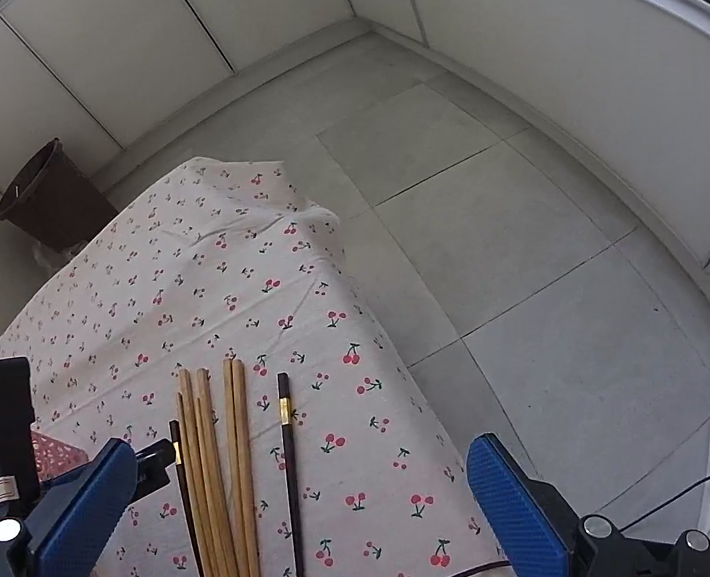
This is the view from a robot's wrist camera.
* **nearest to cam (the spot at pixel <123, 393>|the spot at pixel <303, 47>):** The spot at pixel <123, 393>.
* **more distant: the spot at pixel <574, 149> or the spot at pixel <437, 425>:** The spot at pixel <574, 149>.
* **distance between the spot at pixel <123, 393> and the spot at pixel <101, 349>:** 7 centimetres.
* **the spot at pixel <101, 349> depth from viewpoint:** 38 centimetres.
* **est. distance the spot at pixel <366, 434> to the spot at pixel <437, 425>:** 5 centimetres.
